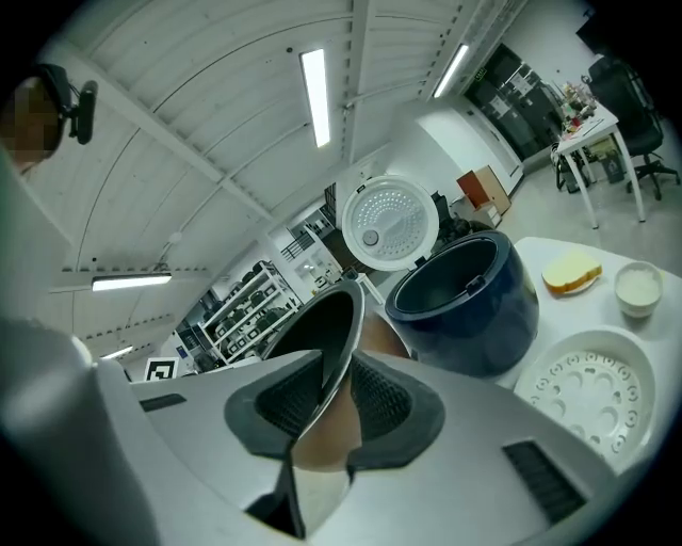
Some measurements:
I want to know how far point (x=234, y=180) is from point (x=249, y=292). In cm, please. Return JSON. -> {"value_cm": 203}
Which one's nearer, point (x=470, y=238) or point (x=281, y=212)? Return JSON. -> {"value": "point (x=470, y=238)"}
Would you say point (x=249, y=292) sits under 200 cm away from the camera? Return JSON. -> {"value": false}
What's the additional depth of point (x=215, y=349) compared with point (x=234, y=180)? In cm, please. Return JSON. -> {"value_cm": 75}
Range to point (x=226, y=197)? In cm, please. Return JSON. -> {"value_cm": 194}
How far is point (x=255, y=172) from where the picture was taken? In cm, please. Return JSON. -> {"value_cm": 193}
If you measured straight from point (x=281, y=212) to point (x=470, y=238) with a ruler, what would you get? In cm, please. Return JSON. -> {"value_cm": 333}
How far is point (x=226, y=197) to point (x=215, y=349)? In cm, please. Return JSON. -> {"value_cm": 282}
